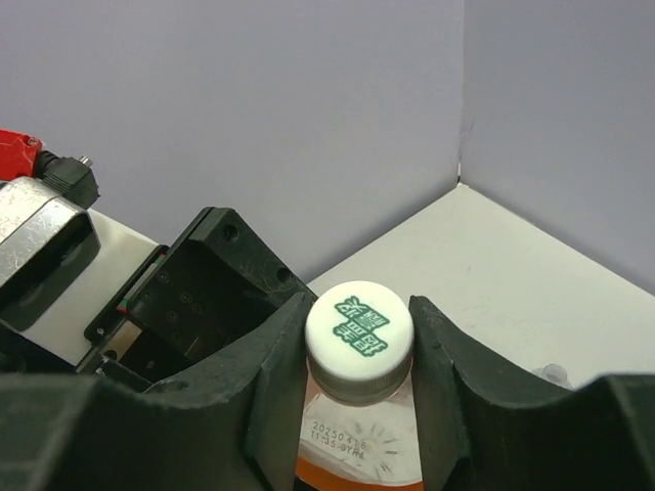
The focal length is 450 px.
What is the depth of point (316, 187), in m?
0.78
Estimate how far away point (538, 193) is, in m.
0.88
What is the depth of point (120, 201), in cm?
56.9
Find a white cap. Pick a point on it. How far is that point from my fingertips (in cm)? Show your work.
Where the fingertips would meet: at (358, 299), depth ≈ 14.9 cm
White cap: at (359, 319), depth ≈ 12.2 cm
Forward = object depth - fingertip depth = 12.2 - 14.9 = -2.7 cm
Right of the fingertips ≈ 0.1 cm
Down from the fingertips ≈ 0.2 cm
Straight-line distance = √(forward² + right² + down²) = √((-2.7)² + 0.1² + 0.2²) = 2.7 cm
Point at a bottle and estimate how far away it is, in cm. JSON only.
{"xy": [359, 442], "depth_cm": 16.8}
